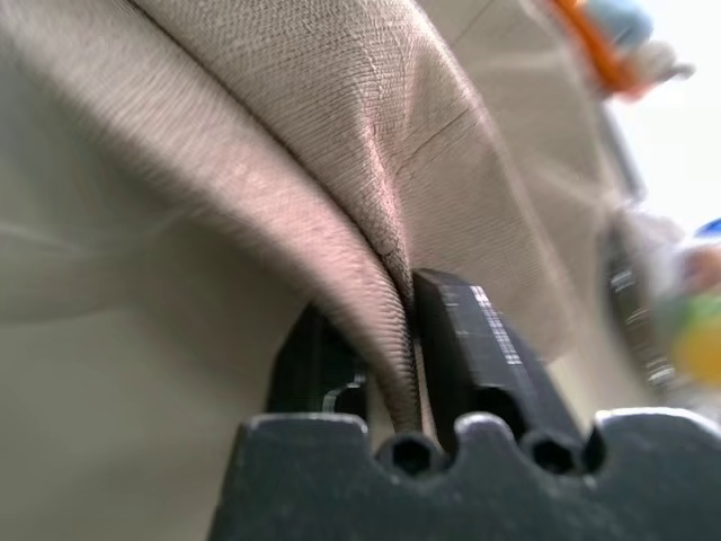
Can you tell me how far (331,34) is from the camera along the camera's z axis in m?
0.081

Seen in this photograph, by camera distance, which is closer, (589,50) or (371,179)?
(371,179)

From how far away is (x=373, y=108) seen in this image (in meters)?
0.089

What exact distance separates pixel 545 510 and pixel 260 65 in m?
0.077

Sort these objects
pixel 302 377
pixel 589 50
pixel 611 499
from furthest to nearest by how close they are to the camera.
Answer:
pixel 589 50
pixel 302 377
pixel 611 499

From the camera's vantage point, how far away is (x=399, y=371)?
0.244ft

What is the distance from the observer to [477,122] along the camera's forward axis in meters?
0.121

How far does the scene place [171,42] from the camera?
74 mm

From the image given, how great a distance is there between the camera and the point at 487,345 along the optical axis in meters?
0.068

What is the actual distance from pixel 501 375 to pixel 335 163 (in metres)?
0.047

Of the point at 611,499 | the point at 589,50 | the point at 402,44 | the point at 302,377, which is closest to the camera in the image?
the point at 611,499

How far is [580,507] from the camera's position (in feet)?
0.144

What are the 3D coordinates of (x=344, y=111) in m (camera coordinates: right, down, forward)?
(-0.002, -0.029, 0.082)

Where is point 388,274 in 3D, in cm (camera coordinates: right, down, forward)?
(0.6, 0.1, 8.5)

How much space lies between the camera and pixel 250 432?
0.054 meters

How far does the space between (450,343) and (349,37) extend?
5.9 centimetres

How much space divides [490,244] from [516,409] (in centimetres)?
7.3

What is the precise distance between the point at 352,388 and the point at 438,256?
0.066 metres

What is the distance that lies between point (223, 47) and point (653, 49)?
47.9 centimetres

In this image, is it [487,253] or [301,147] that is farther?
[487,253]

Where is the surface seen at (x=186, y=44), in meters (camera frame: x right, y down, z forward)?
(-0.029, -0.038, 0.075)

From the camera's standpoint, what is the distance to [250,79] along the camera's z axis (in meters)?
0.077

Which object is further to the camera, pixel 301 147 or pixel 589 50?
pixel 589 50
